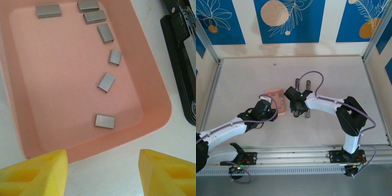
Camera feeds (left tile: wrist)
How far do I need to slide sideways to line up with the open salmon-pink box located at <60, 81>?
Left: 4.5 cm
To grab the stapler located at <174, 61>, do I steer left or right?
Right
Please tell me the depth of the stapler located at <174, 61> as seen from the camera.
20.6 cm
What is the lateral distance, with direction, from the gripper tips to the staples located at <104, 121>?
Right: 0.2 cm
Find the depth of the open salmon-pink box located at <60, 81>.
17.2 cm
